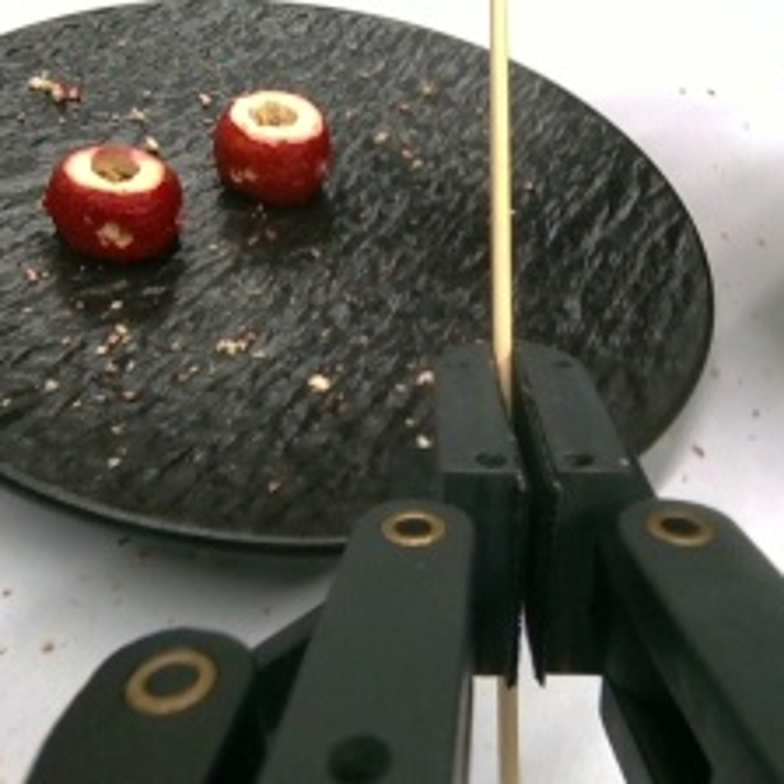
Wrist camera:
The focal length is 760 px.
The width of the cored red fruit at pixel (110, 197) is 3 cm.
